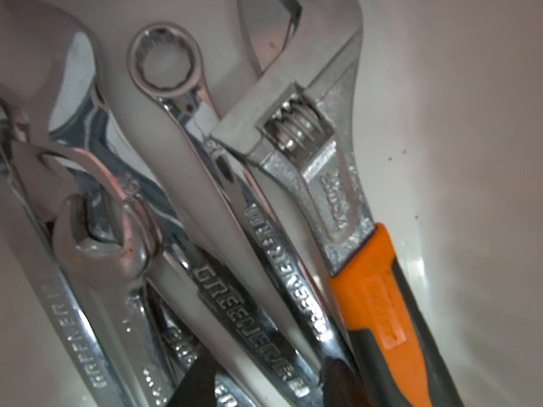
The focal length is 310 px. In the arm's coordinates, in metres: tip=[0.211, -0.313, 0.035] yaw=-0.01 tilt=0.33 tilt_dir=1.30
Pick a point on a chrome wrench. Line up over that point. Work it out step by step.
Chrome wrench: pixel (244, 312)
Spot straight below the gripper: (263, 345)
Gap right in the picture ≈ -0.006 m
Gap up in the picture ≈ 0.012 m
Picture right, in the arm's axes = (cos(yaw), sin(yaw)) = (cos(-0.01), sin(-0.01)) = (1.000, -0.010)
Picture up, in the arm's axes = (-sin(yaw), cos(yaw)) = (0.010, 1.000)
Move = gap right · picture right + gap up · picture up = -0.006 · (1.000, -0.010) + 0.012 · (0.010, 1.000) = (-0.006, 0.012) m
Target = tip + move = (0.211, -0.313) + (-0.006, 0.012) = (0.205, -0.301) m
Length of the move = √((-0.006)² + 0.012²) = 0.013 m
Lined up already (within 0.02 m)? 0.013 < 0.02, so yes
